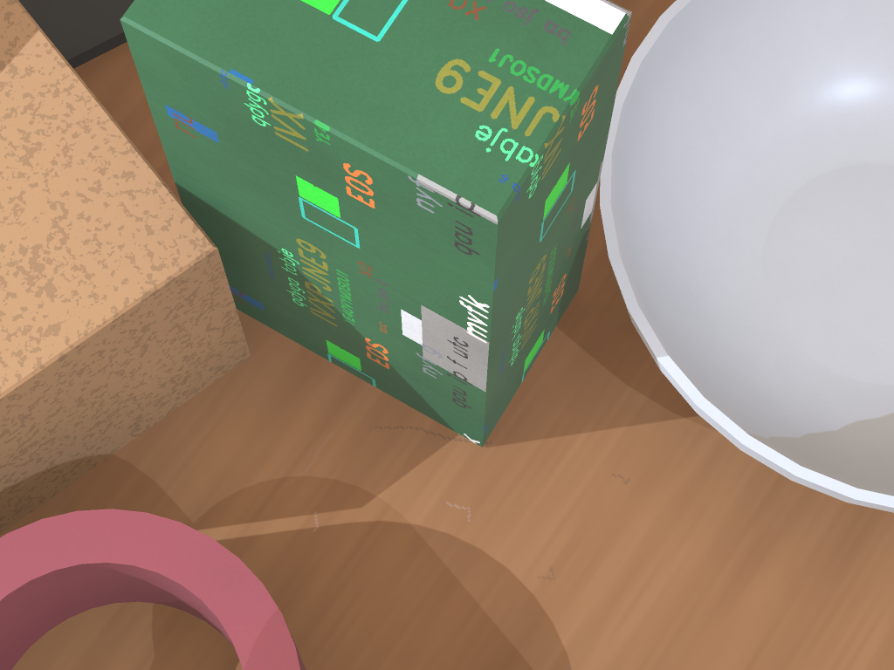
Range to pixel x=426, y=135? In m, please.
Answer:
0.357
Can you tell how far the box at x=392, y=174 is from the camera? In m, please.
Answer:
0.360
I want to know how far pixel x=751, y=340 is from pixel x=472, y=216. In m, please.
Answer:
0.173
Q: distance between pixel x=717, y=363 and the box at x=392, y=174? In m, please.
Answer:
0.164
Under 0.9m from the camera, pixel x=717, y=363? Reply YES or NO.
Answer:
YES
